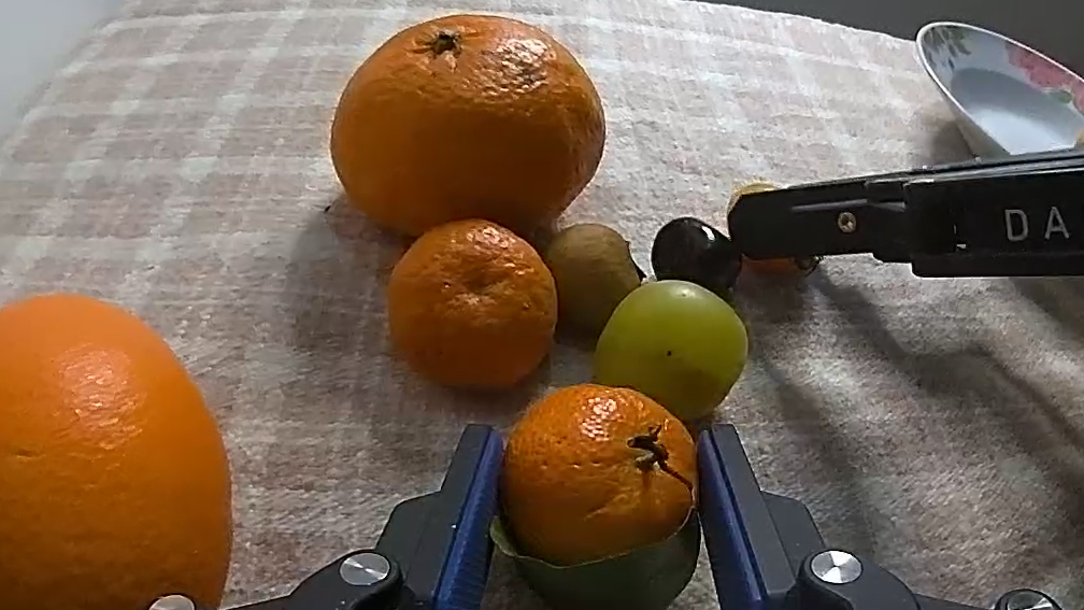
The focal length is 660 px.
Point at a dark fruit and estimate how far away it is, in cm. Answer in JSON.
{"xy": [692, 253], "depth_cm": 16.9}
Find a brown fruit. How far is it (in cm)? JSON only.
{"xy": [593, 274], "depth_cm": 15.7}
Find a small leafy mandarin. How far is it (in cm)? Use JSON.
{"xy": [598, 473], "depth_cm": 9.8}
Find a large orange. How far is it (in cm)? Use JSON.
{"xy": [71, 484], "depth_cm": 6.5}
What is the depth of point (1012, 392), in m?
0.17
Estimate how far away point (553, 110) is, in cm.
15.5
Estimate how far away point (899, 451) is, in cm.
15.0
